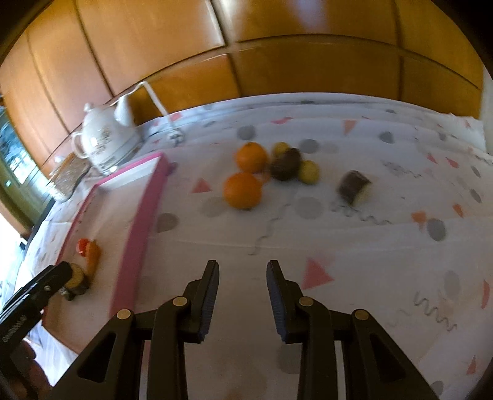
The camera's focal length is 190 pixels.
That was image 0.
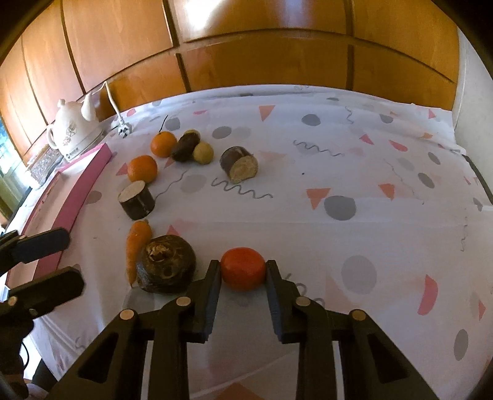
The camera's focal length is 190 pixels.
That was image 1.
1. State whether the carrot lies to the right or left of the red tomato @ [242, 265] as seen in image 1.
left
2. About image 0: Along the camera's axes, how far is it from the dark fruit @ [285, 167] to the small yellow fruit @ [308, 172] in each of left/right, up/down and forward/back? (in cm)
right 2.6 cm / down 0.6 cm / back 0.4 cm
